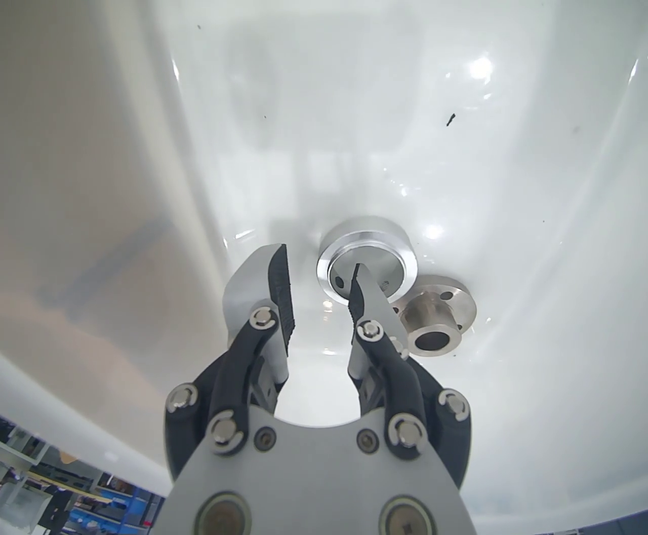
Q: Which one is less deep in the scene, the tray at pixel column 126, row 203 or the flanged bushing at pixel column 445, row 308? Tell me briefly.
A: The tray.
Q: the depth at the spot at pixel column 415, row 513? Roughly is fine. Tell me briefly.
A: 47 millimeters from the camera.
Q: How far does the camera sit from the spot at pixel column 544, row 167? Roughly is fine. Tell me briefly.
A: The camera is 95 millimeters from the spot at pixel column 544, row 167.
Q: Need depth of the spot at pixel column 533, row 356 from the camera. Roughly is fine. Tell me briefly.
A: Estimated at 169 millimeters.
Q: i need the depth for the spot at pixel column 426, row 96
Roughly is fine. Tell me briefly.
A: About 85 millimeters.
Q: Estimate depth: the spot at pixel column 297, row 211. Roughly is fine. Tell me briefly.
A: The camera is 118 millimeters from the spot at pixel column 297, row 211.
